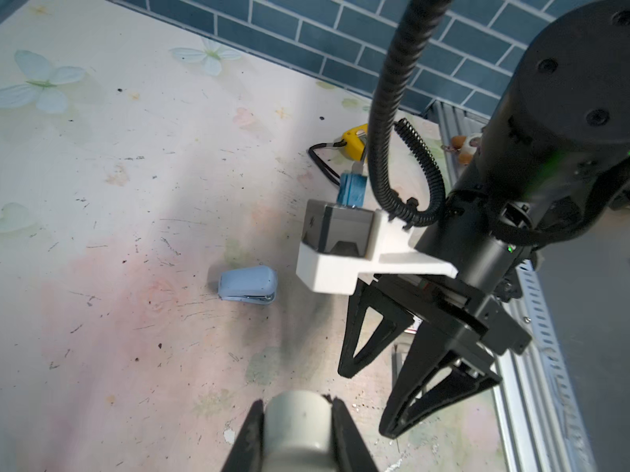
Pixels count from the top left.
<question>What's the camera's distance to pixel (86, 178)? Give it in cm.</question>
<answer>Pixel (86, 178) sits about 28.8 centimeters away.</answer>
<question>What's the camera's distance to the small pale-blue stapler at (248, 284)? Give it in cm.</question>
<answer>The small pale-blue stapler at (248, 284) sits about 25.2 centimeters away.</answer>
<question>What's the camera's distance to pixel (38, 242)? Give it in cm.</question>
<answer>Pixel (38, 242) sits about 24.3 centimeters away.</answer>
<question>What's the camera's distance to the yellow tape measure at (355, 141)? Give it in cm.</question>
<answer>The yellow tape measure at (355, 141) sits about 43.2 centimeters away.</answer>
